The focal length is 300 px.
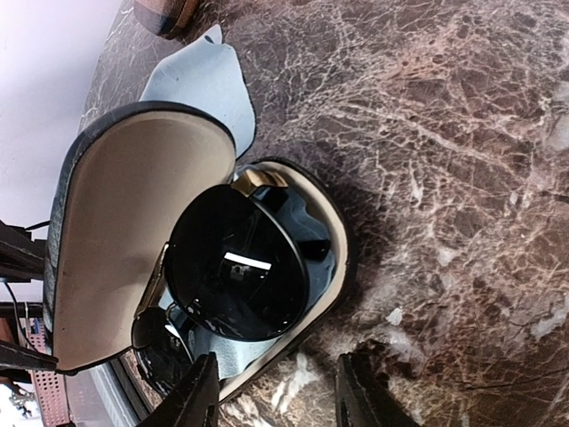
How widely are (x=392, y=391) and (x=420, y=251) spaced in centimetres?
4.7

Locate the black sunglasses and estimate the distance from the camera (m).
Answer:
[236,276], 0.097 m

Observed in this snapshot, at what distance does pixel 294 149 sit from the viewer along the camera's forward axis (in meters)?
0.121

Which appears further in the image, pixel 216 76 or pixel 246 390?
pixel 216 76

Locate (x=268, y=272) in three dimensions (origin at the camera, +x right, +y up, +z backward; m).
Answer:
(-0.002, -0.018, -0.091)

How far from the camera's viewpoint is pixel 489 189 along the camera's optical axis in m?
0.071

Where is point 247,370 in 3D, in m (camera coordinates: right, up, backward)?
(-0.011, -0.061, -0.109)

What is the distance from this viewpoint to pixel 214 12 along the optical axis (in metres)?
0.182

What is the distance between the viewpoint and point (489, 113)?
71 millimetres

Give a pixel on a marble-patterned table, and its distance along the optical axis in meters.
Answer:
[461,133], 0.077 meters

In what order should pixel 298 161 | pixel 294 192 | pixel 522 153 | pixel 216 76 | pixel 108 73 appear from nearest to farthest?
pixel 522 153 → pixel 294 192 → pixel 298 161 → pixel 216 76 → pixel 108 73

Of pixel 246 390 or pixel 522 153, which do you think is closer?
pixel 522 153

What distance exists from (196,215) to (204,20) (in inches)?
6.77

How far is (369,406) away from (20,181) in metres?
0.725

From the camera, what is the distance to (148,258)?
115 millimetres

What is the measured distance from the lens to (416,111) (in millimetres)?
87

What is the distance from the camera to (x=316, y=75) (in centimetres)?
11.6

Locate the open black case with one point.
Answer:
(133,232)

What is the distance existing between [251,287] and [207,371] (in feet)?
0.099

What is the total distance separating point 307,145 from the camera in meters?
0.117
